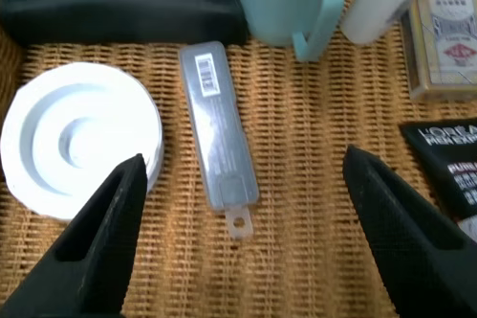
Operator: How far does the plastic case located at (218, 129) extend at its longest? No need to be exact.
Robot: 15 cm.
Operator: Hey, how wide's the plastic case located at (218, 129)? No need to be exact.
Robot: 4 cm.
